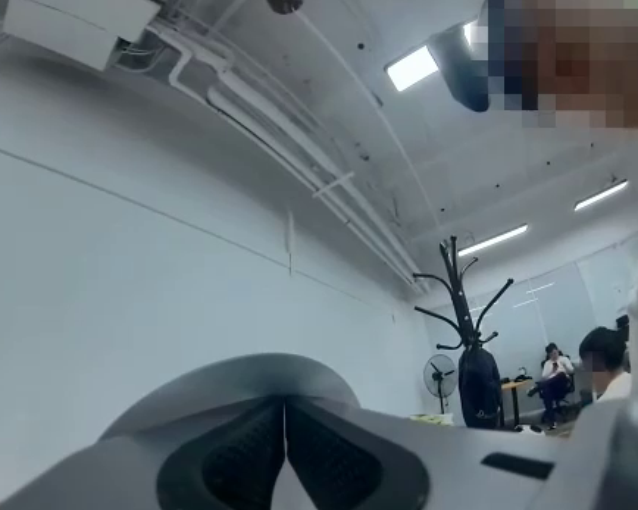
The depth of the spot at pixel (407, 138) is 9.2 ft.
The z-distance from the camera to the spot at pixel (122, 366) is 2.0 ft.
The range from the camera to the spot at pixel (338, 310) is 7.1 ft.
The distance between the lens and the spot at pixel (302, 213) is 7.6 ft.
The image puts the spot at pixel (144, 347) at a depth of 2.3 ft.
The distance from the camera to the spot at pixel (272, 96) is 5.1 ft.
